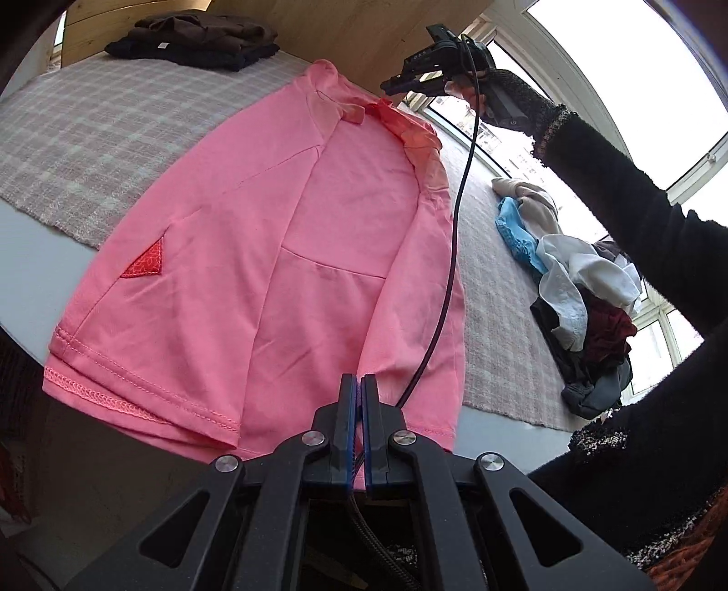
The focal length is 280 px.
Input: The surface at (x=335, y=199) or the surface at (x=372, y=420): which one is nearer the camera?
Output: the surface at (x=372, y=420)
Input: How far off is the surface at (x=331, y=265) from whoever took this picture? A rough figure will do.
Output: 20 cm
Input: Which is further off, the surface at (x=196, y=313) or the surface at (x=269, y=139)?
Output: the surface at (x=269, y=139)
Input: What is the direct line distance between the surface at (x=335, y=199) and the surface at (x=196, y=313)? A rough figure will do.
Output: 16 cm
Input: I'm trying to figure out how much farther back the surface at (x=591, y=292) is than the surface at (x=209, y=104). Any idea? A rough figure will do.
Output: 22 cm
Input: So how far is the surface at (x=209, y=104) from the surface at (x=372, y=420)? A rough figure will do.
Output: 34 cm
